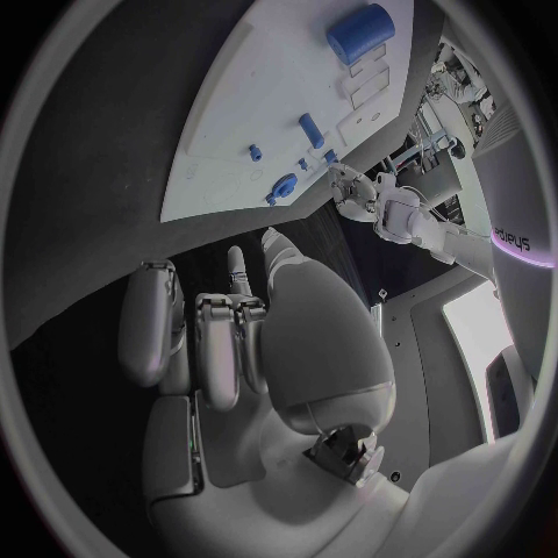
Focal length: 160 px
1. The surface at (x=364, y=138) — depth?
Approx. 0.29 metres
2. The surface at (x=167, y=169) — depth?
Approx. 0.13 metres
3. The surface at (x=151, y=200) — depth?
Approx. 0.15 metres
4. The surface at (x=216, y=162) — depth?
Approx. 0.16 metres
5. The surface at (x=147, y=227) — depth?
Approx. 0.18 metres
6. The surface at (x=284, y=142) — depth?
Approx. 0.18 metres
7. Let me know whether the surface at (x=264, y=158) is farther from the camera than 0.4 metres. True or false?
False
